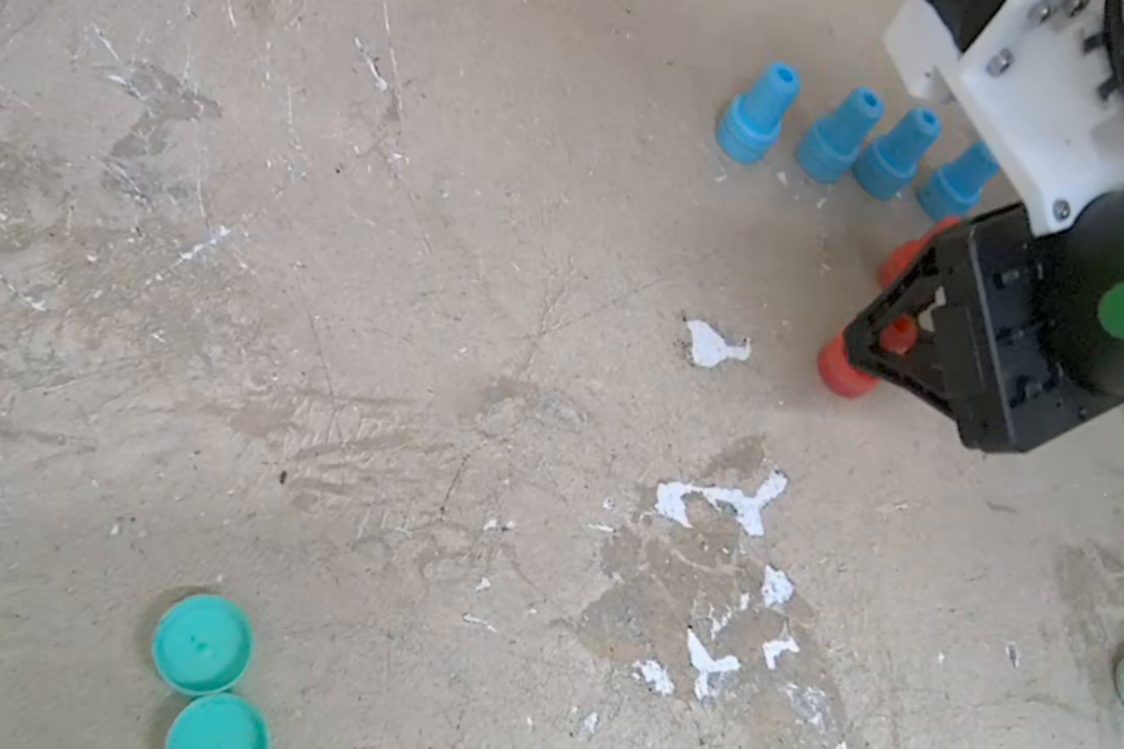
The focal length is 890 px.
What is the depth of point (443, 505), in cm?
29.5
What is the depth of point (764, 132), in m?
0.405
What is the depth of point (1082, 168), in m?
0.266
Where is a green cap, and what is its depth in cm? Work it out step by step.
Position in the image: (222, 737)
Endpoints: (165, 747), (268, 747)
Size in the image = 268 - 165 = 103 px
Physical size ≈ 2.6 cm
Distance = focal length * physical size / size in the image = 890 * 2.6 / 103 = 22.5 cm
